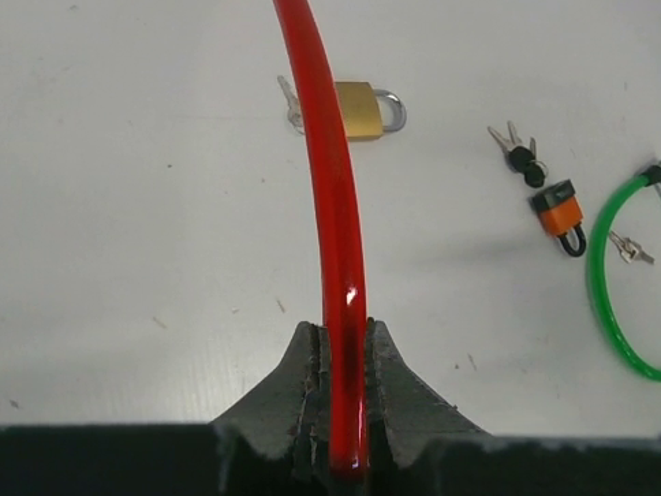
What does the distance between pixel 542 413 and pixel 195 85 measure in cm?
38.6

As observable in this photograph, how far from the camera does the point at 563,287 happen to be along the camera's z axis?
19.58 inches

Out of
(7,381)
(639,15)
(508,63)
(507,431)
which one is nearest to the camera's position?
(7,381)

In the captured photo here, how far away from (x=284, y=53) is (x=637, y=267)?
41.8 cm

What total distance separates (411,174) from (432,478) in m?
0.43

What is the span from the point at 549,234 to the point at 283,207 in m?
0.27

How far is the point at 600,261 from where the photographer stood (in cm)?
51.2

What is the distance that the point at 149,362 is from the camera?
33.0cm

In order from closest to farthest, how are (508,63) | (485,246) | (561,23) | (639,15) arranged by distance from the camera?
(485,246) → (508,63) → (561,23) → (639,15)

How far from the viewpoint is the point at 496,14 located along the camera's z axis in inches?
21.80

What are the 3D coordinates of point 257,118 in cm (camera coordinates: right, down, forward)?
(-5.4, -9.6, 40.5)

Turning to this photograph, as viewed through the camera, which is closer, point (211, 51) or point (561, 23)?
point (211, 51)

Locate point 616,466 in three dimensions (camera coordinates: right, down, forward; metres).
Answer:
(0.017, 0.013, 0.031)

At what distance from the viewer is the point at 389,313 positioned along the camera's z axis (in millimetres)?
411

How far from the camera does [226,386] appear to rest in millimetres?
346

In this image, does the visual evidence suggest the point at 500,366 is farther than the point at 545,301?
No

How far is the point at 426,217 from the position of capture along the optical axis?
44.9cm

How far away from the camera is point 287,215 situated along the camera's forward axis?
1.296 feet

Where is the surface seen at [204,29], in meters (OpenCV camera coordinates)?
(-0.093, -0.162, 0.404)

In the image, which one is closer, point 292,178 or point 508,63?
point 292,178

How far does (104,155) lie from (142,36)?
0.311ft

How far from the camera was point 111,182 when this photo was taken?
34.8 cm

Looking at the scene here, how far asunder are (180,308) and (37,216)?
3.94 inches
